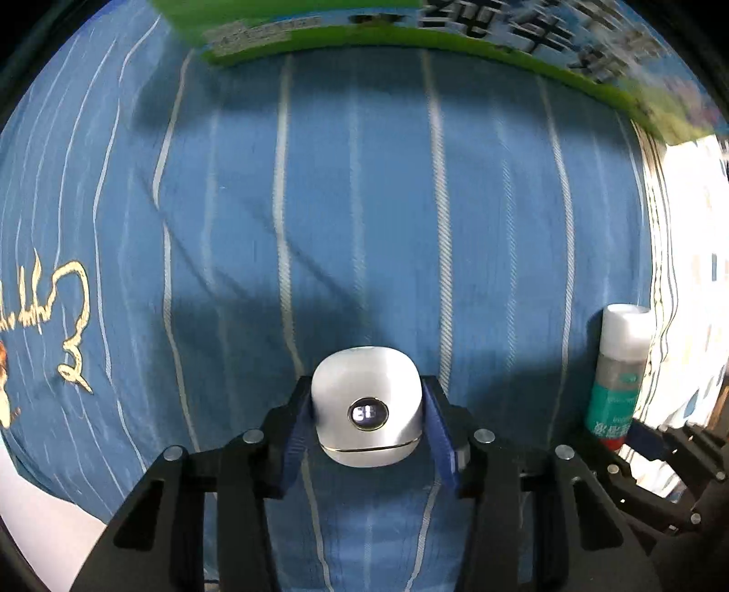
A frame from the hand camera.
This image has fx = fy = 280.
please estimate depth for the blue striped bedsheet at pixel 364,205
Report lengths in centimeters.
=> 9.5 cm.
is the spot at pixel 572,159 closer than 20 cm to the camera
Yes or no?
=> Yes.
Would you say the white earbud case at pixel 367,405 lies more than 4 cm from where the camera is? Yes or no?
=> Yes.
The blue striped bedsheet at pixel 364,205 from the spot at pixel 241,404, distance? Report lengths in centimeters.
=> 9.4 cm.
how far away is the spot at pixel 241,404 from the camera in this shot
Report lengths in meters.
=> 0.106 m.
